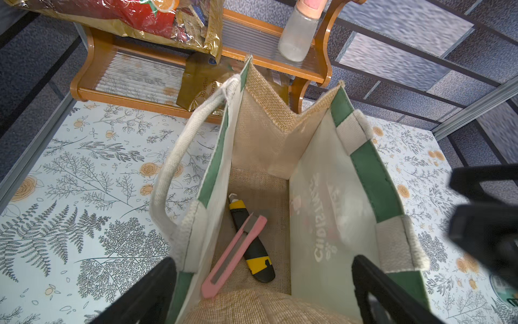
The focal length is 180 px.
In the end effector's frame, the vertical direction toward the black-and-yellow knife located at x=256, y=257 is down.
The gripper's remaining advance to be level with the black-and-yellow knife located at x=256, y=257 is 141 mm.
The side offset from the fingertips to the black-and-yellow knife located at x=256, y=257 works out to 9 mm to the left.
